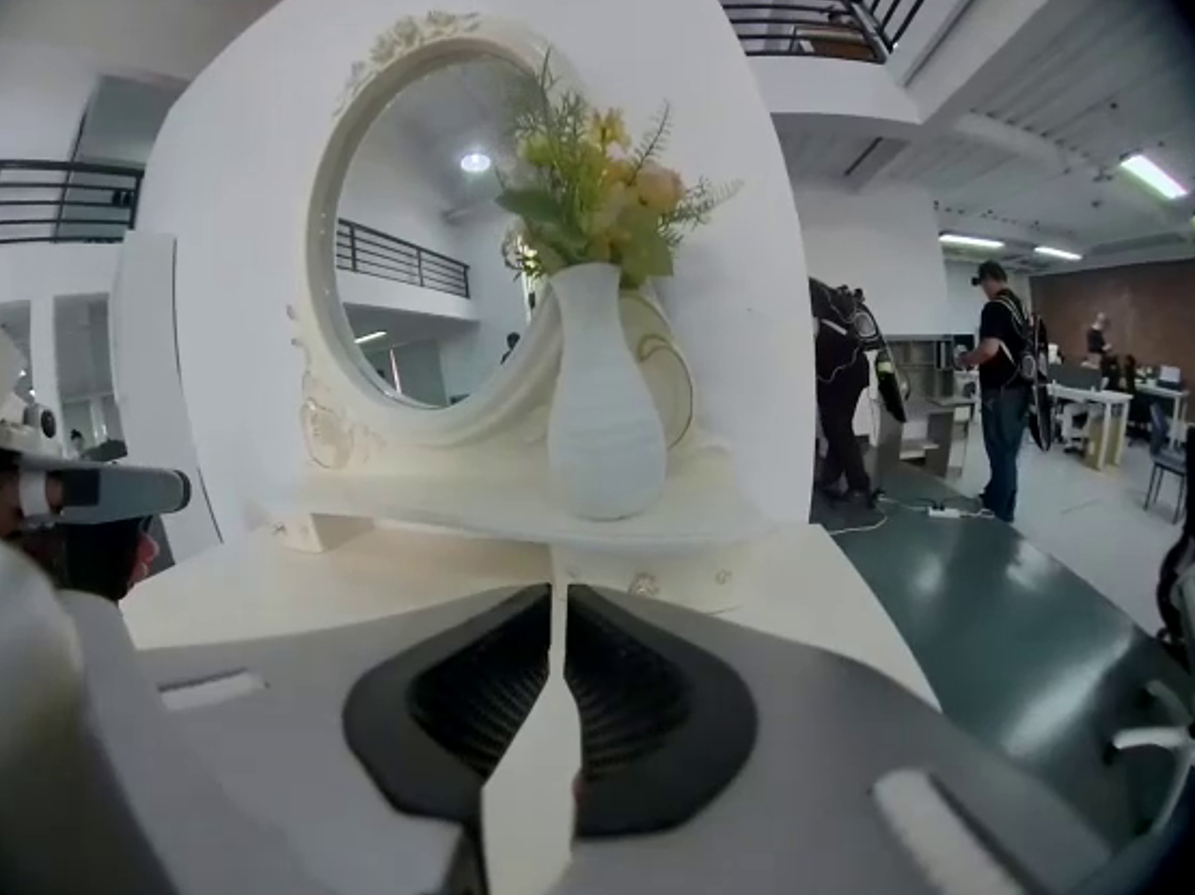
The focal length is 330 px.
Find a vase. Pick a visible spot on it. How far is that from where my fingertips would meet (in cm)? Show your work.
Where the fingertips would meet: pixel (544, 581), depth ≈ 10.7 cm
Vase: pixel (605, 428), depth ≈ 28.1 cm
Ahead = object depth − fingertip depth = 28.1 − 10.7 = 17.4 cm
Right of the fingertips ≈ 4.2 cm
Down from the fingertips ≈ -5.3 cm
Straight-line distance = √(ahead² + right² + down²) = √(17.4² + 4.2² + (-5.3)²) = 18.7 cm
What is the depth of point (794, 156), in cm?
203.5
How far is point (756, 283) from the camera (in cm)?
36.8
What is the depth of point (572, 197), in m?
0.238
